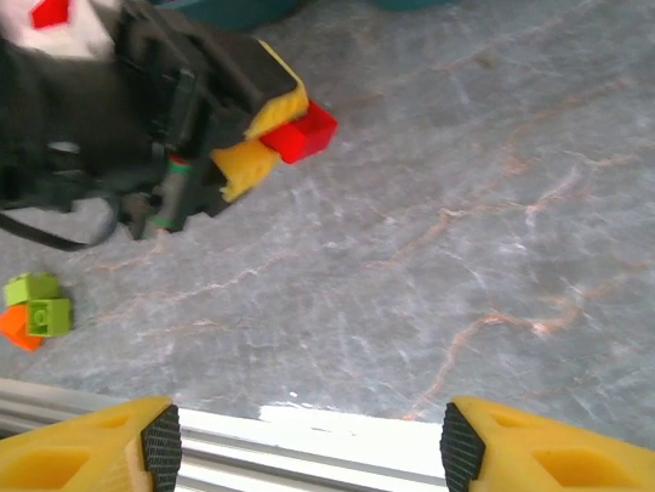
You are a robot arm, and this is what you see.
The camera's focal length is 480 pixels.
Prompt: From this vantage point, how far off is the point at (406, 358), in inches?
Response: 11.6in

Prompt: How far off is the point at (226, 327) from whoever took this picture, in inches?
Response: 13.8in

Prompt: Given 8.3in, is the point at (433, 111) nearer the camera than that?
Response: No

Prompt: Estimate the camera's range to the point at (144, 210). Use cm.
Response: 20.3cm

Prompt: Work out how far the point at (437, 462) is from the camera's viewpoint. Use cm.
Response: 28.7cm

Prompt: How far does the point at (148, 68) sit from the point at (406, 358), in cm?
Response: 21.6cm

